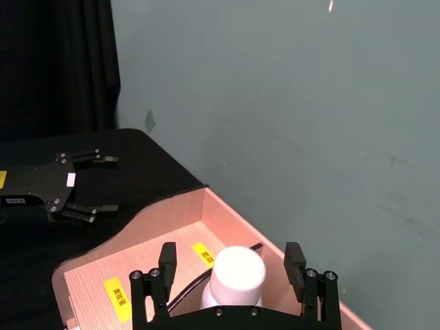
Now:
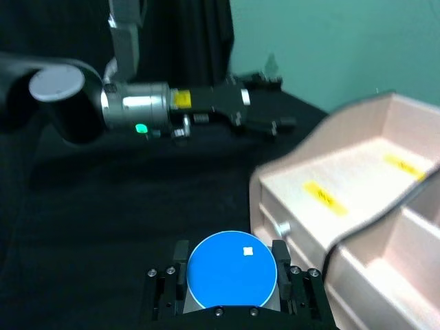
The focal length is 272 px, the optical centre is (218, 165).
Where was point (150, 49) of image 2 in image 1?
[22, 86]
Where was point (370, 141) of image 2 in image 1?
[191, 225]
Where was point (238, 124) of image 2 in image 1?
[53, 211]
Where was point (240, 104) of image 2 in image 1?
[64, 188]
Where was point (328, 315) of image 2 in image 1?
on the gripper
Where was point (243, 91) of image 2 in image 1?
[70, 174]
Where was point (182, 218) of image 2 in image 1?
out of view
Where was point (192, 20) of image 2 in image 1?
[75, 63]
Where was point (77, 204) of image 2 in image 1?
out of view
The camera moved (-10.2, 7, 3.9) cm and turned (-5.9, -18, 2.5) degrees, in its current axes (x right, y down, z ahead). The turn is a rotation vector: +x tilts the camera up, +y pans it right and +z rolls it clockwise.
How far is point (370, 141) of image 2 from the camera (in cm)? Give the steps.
Match in image 1: (191, 225)
Lens distortion: small
With the camera's turn undone = (191, 225) rotated by (5.9, 18, -2.5) degrees = (279, 196)
Shift in x = 279 - 370 = -91 px
Pixels from centre = 279 - 218 = 61 px
Depth = (focal length * move right - pixels from centre * move ahead) / shift = (272 * (-10.2) - 61 * 3.9) / (-91) = (-2774.4 - 237.9) / (-91) = -3012.3 / (-91) = 33.1 cm
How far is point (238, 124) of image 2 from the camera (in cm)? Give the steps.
Match in image 1: (53, 211)
Lens distortion: small
With the camera's turn undone = (53, 211) rotated by (5.9, 18, -2.5) degrees = (156, 183)
Shift in x = 156 - 238 = -82 px
Pixels from centre = 156 - 218 = -62 px
Depth = (focal length * move right - pixels from centre * move ahead) / shift = (272 * (-10.2) - (-62) * 3.9) / (-82) = (-2774.4 - (-241.8)) / (-82) = -2532.6 / (-82) = 30.9 cm
